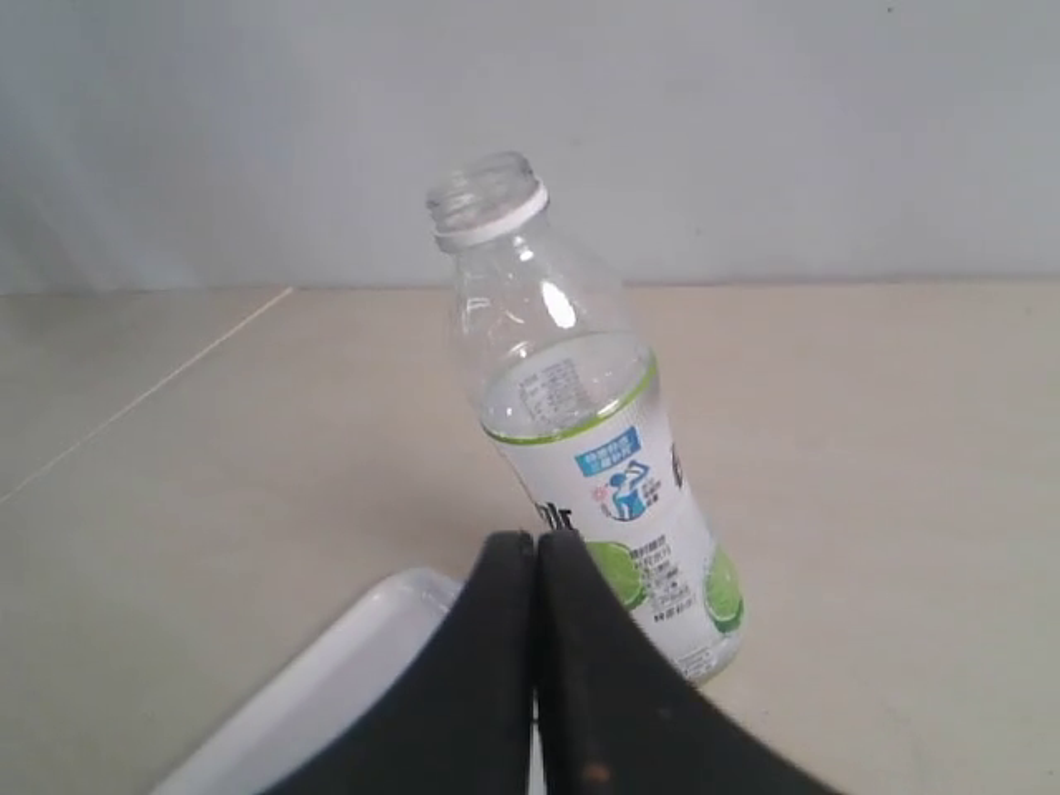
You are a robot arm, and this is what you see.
### Grasp planning: width of the bottle (centimetres)?
about 6.0 cm

### How far away does the label sit from the point where this was shot (centimetres)?
about 28.5 cm

### how far apart the label seen at (605, 481) and the bottle seen at (557, 368)
(in centimetres)
about 4.5 cm

